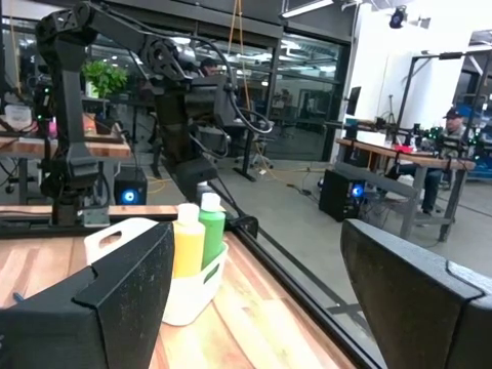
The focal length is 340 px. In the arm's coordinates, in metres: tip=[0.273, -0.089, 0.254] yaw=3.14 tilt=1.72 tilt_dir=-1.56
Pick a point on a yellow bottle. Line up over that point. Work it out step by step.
Yellow bottle: pixel (189, 229)
Spot straight below the gripper: below the picture
Offset right in the picture ~ -0.058 m
Offset up in the picture ~ 0.311 m
Picture right, in the arm's axes = (cos(yaw), sin(yaw)) = (cos(3.14), sin(3.14)) = (-1.000, 0.002)
Picture up, in the arm's axes = (-sin(yaw), cos(yaw)) = (-0.002, -1.000)
Move = offset right * picture right + offset up * picture up = -0.058 * (-1.000, 0.002) + 0.311 * (-0.002, -1.000) = (0.057, -0.311) m
Goal = tip + move = (0.273, -0.089) + (0.057, -0.311) = (0.330, -0.400) m
Length of the move = sqrt(0.057**2 + (-0.311)**2) = 0.316 m
Lined up before moving (within 0.02 m)? 0.316 >= 0.02, so no
